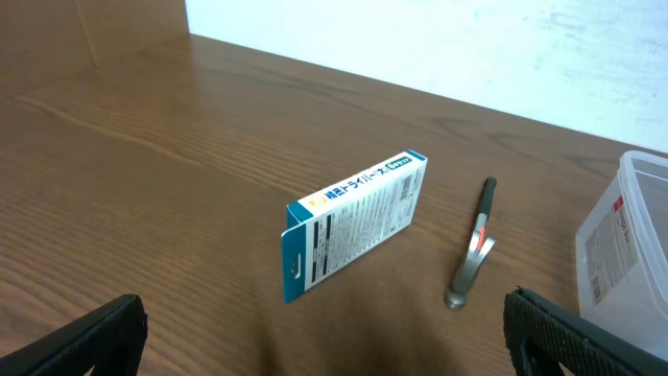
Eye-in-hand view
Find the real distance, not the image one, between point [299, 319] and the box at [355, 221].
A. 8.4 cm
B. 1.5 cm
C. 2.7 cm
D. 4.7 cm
A
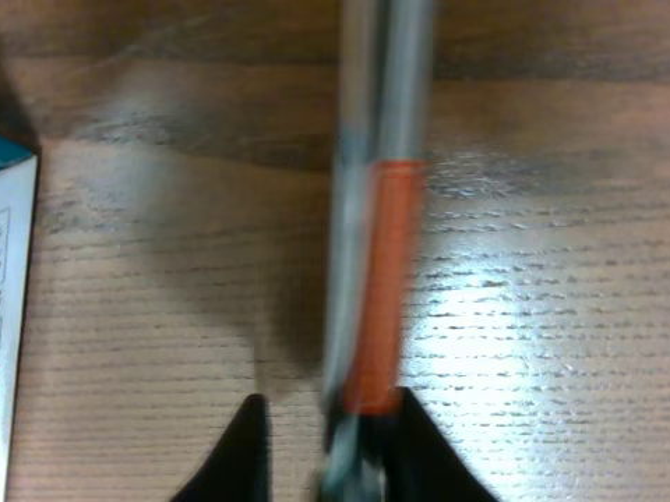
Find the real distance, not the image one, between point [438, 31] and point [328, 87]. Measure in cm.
1.9 cm
